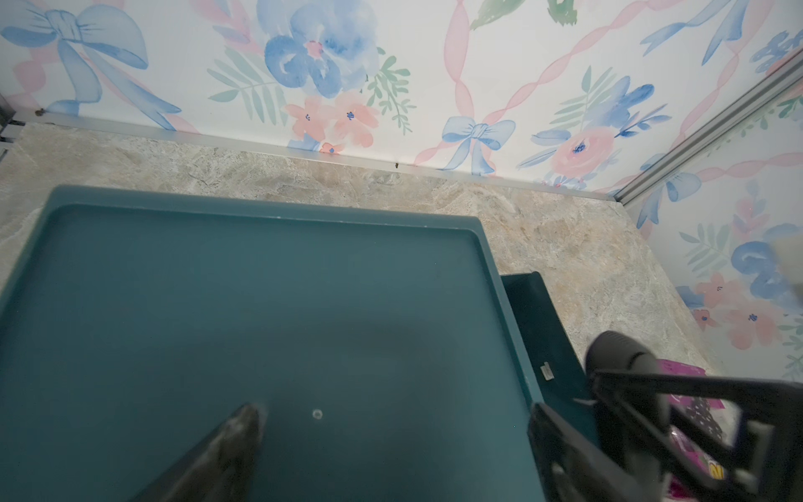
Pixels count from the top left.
What vertical correction in the tool frame aligns the tool tip with the teal drawer box at column 261, row 304? Measure in millimetres. Use a full sentence. Answer: Viewed through the wrist-mounted camera, the teal drawer box at column 261, row 304 is displaced vertically from the gripper's boresight by 18 millimeters up.
Lateral offset, tool tip to the teal drawer box at column 261, row 304? Measure in millimetres. Use a full sentence. Answer: To line the gripper up with the teal drawer box at column 261, row 304, it needs to move 56 millimeters to the left.
If the end effector travels 76 millimeters straight along where it's pointed, does it stop short of the teal drawer box at column 261, row 304? Answer: No.
